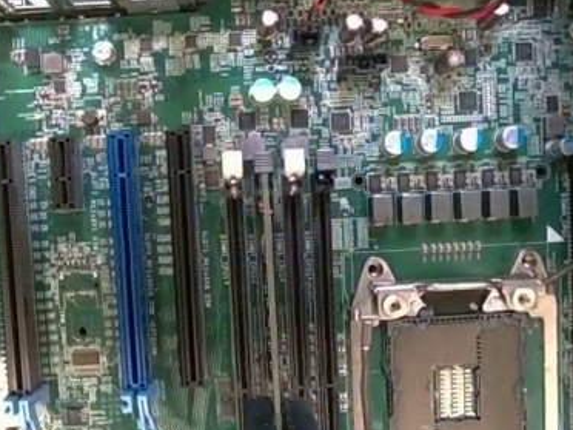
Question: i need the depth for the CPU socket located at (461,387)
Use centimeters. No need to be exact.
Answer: Depth: 23 cm.

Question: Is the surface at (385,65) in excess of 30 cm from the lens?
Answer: no

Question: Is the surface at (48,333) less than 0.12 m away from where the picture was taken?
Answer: no

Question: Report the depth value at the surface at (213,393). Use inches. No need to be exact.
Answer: Maybe 9 in.

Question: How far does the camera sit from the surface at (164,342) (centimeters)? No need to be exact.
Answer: The camera is 22 cm from the surface at (164,342).

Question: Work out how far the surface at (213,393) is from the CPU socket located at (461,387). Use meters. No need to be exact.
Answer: ~0.09 m

